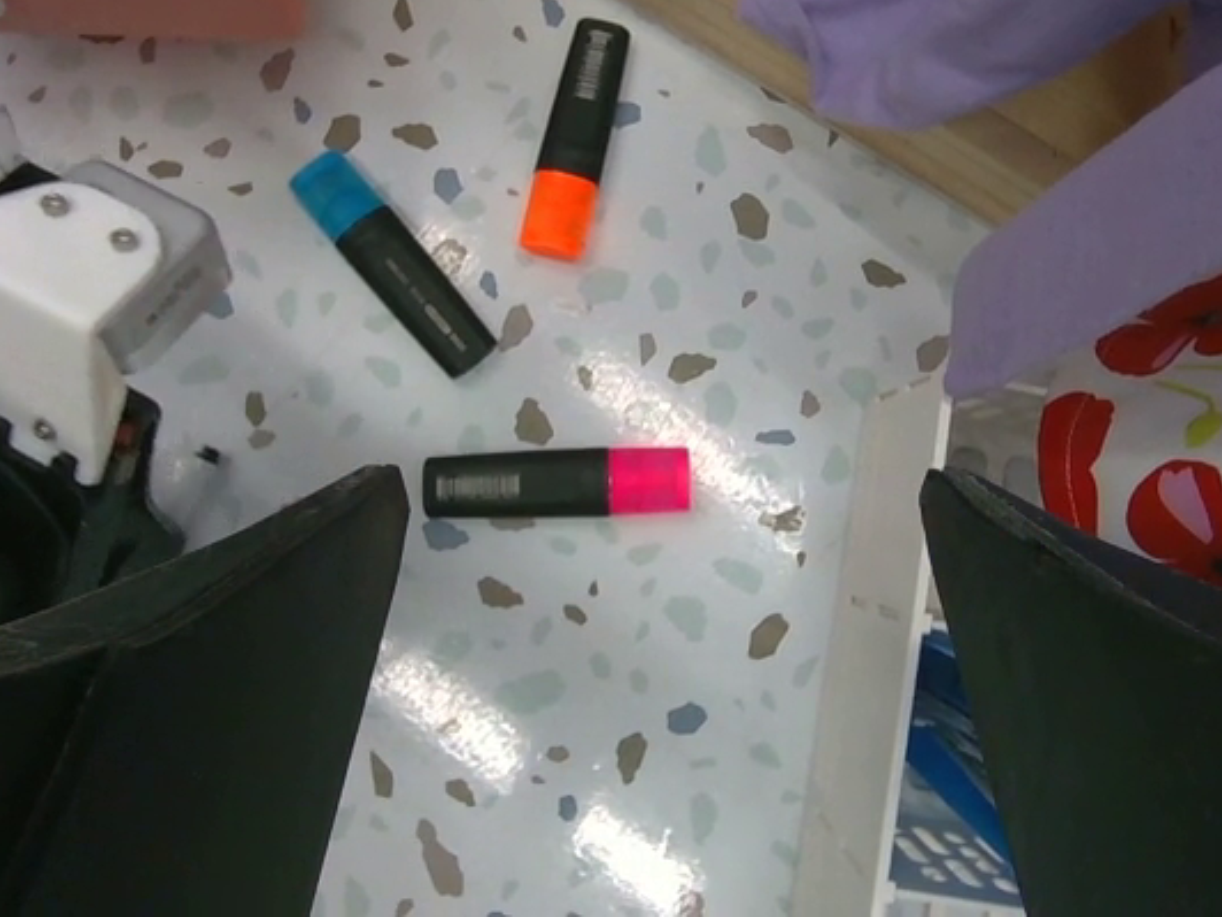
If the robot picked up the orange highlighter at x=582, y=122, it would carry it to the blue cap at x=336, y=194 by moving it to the left in the frame.
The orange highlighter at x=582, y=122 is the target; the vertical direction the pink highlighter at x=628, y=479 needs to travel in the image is up.
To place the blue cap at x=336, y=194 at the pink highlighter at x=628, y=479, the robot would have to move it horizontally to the right in the image.
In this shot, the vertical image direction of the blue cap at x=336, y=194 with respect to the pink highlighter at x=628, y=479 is up.
